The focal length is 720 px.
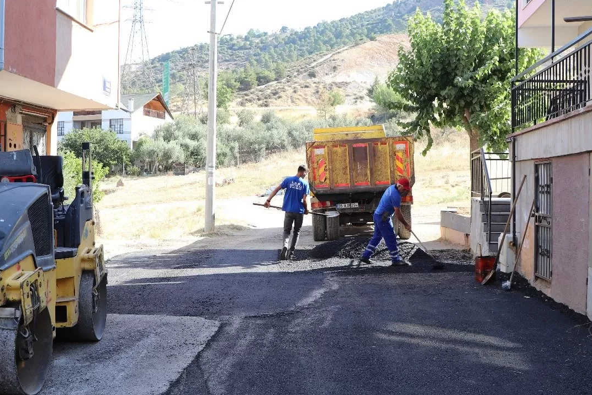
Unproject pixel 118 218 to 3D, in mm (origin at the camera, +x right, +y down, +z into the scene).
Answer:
(-6702, 792, 26888)

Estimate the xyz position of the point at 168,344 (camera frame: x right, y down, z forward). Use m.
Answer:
(-1.30, 1.49, 7.22)

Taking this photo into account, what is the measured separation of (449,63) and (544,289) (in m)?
10.1

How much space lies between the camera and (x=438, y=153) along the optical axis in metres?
46.3

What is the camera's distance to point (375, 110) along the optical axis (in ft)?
249

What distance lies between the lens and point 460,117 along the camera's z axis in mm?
20052

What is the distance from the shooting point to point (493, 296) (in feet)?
33.0

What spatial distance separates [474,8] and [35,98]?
13.0m

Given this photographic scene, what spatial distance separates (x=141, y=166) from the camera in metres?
53.5

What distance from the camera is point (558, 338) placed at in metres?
7.59

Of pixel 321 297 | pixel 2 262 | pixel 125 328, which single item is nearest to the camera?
pixel 2 262

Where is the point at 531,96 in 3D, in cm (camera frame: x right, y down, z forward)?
(392, -167, 1224)

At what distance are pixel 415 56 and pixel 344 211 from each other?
17.4 ft

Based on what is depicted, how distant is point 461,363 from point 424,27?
14897mm

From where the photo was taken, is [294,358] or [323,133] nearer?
[294,358]

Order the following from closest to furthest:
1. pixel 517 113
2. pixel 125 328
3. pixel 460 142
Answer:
pixel 125 328, pixel 517 113, pixel 460 142

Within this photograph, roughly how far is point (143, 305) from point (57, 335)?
2.28 metres

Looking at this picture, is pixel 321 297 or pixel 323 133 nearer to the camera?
pixel 321 297

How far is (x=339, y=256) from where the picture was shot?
14.8 m

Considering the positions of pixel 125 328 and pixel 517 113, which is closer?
pixel 125 328

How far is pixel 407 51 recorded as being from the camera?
21.2 metres

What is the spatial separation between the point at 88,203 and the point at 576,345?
5205mm

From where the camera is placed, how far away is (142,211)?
96.1 feet
